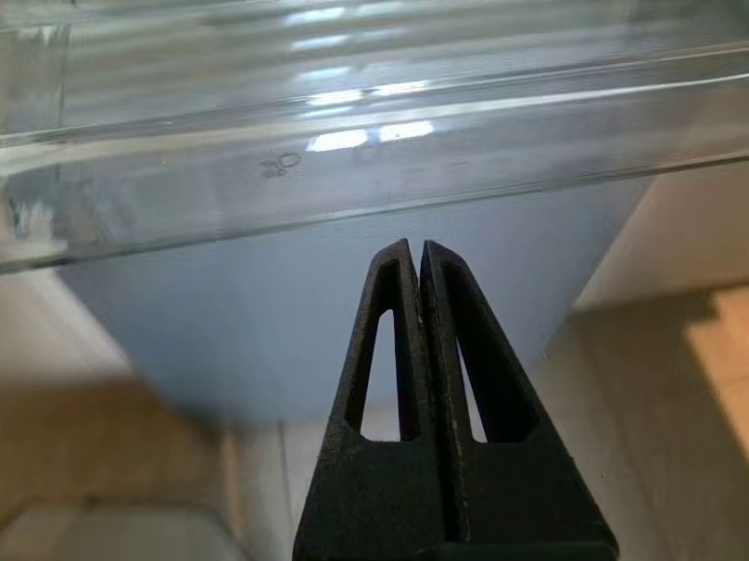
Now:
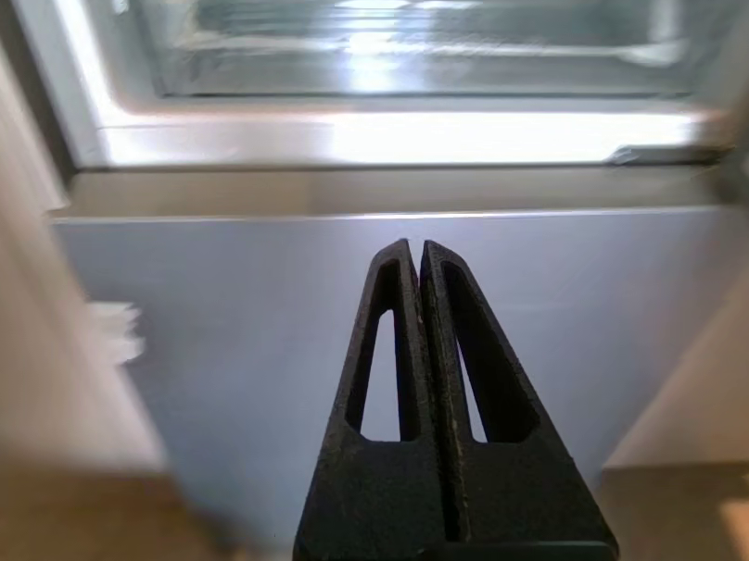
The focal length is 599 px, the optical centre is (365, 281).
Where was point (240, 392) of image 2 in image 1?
[191, 282]
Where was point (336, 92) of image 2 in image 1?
out of view
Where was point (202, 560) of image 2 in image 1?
[191, 450]
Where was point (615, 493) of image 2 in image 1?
[583, 333]
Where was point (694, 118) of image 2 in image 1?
out of view
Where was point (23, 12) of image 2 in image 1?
out of view
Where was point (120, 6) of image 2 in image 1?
out of view
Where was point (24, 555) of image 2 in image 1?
[13, 472]
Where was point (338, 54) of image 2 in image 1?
out of view
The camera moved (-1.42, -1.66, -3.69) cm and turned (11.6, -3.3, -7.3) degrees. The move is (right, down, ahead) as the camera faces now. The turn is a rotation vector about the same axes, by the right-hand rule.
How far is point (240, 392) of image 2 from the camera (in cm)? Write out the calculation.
Same point in image 1: (191, 282)
Lens distortion: small
Without the rotation = (191, 282) rotated by (-11.6, 3.3, 7.3) degrees = (219, 383)
Disparity in x = 219 - 240 = -21 px
Pixels from centre = 219 - 365 = -146 px
Depth = (focal length * move right - pixels from centre * move ahead) / disparity = (599 * (-1.42) - (-146) * (-3.69)) / (-21) = (-850.58 - 538.74) / (-21) = -1389.32 / (-21) = 66.2 cm
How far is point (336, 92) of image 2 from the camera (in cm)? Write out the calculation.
Same point in image 1: out of view, so can't triangulate
Depth: about 48.1 cm
